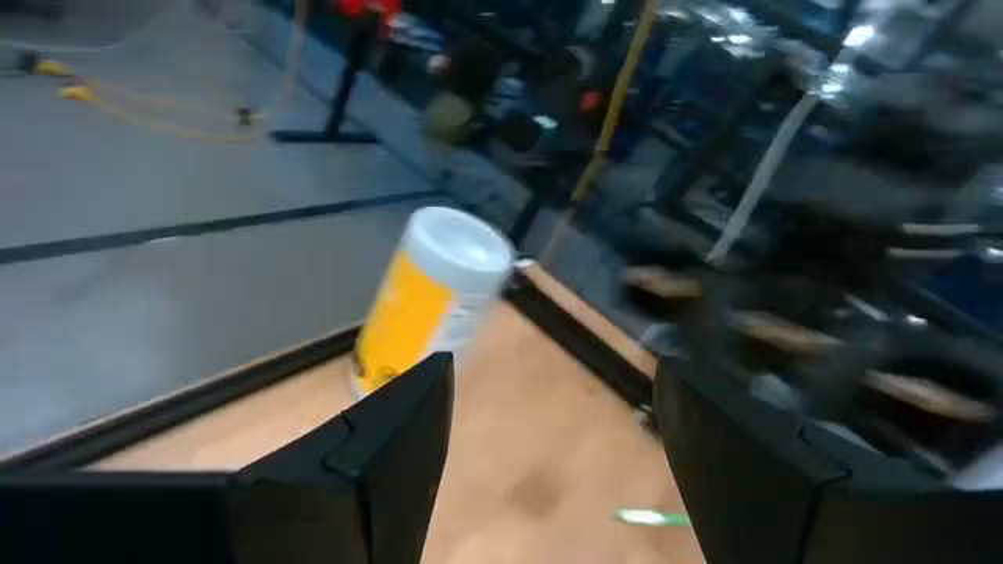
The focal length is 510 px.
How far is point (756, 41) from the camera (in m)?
3.03
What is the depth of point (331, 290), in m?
2.01
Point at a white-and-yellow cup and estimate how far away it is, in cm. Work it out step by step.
Position in the image: (420, 298)
Opposite edges: (380, 286), (474, 333)
Size in pixels = √((474 - 380)² + (333 - 286)²) = 105 px
Real size ≈ 10.4 cm
Distance = focal length × real size / size in pixels = 510 × 10.4 / 105 = 50.5 cm
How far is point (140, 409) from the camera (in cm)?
42.0
